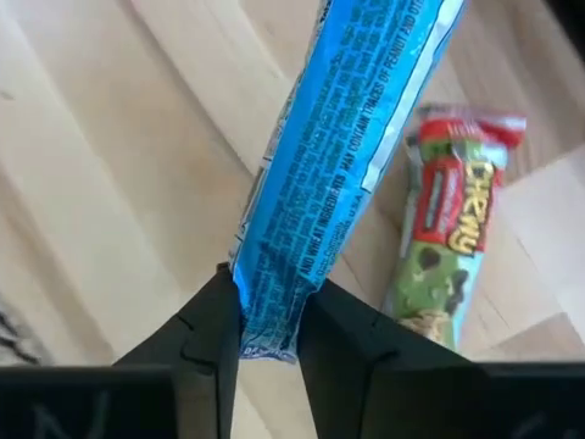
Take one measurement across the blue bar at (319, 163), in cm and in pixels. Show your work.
True span ≈ 2.5 cm
Edges: (271, 140), (374, 189)
Apparent span = √((374 - 271)² + (189 - 140)²) = 114 px
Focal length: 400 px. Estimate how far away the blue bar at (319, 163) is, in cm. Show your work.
Depth = focal length · true span / apparent span = 400 · 2.5 / 114 = 8.8 cm
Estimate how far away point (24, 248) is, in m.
0.18
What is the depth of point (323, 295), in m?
0.08
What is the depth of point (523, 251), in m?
0.15
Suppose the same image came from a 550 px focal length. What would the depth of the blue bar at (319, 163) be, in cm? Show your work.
Depth = focal length · true span / apparent span = 550 · 2.5 / 114 = 12.1 cm
